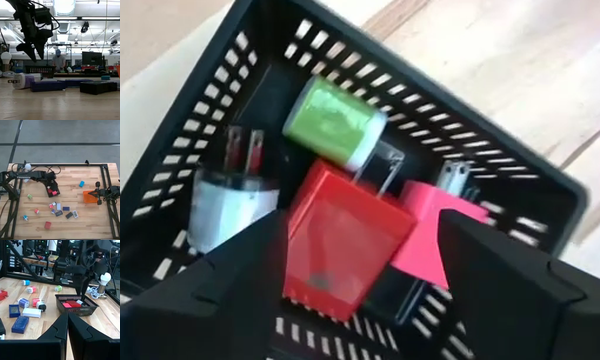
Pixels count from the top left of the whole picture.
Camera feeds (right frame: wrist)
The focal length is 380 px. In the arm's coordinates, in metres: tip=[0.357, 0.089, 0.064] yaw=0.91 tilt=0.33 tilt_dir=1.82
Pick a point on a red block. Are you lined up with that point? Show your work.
Red block: pixel (340, 240)
Spot straight below the gripper: (336, 195)
Offset right in the image ≈ 0.003 m
Offset up in the image ≈ -0.020 m
Image right, in the arm's axes = (cos(yaw), sin(yaw)) = (cos(0.91), sin(0.91)) = (0.614, 0.790)
Image up, in the arm's axes = (-sin(yaw), cos(yaw)) = (-0.790, 0.614)
Move = offset right × image right + offset up × image up = 0.003 × (0.614, 0.790) + (-0.020) × (-0.790, 0.614) = (0.018, -0.010) m
Target = tip + move = (0.357, 0.089) + (0.018, -0.010) = (0.375, 0.079) m
Distance to move = √(0.018² + (-0.010)²) = 0.021 m
Lined up (within 0.02 m)? 0.021 ≥ 0.02, so no
